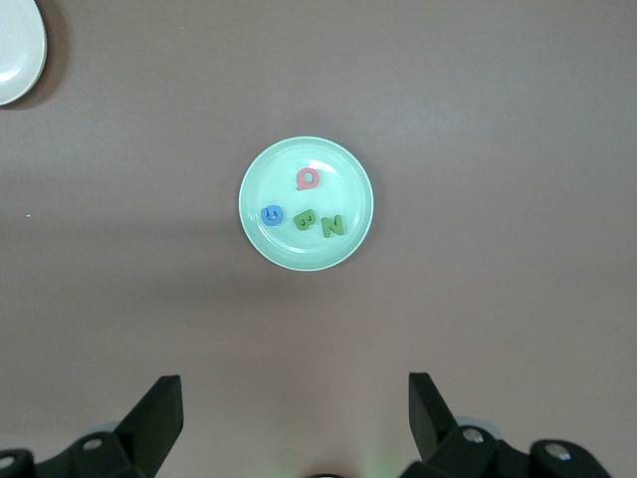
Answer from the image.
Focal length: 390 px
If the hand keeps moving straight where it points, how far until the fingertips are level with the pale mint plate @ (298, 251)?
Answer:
Around 0.436 metres
